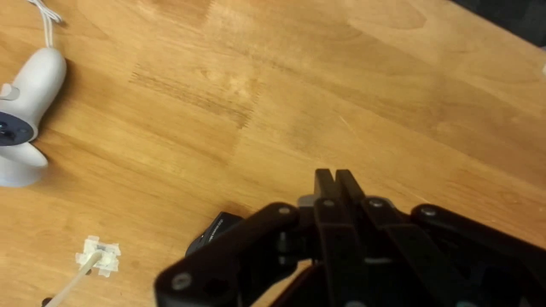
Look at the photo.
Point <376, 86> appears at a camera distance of 36.4 centimetres.
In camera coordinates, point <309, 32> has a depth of 34.8 centimetres.
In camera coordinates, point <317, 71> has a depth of 35.6 centimetres.
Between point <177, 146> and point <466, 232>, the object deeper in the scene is point <177, 146>.
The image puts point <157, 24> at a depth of 33.4 centimetres.
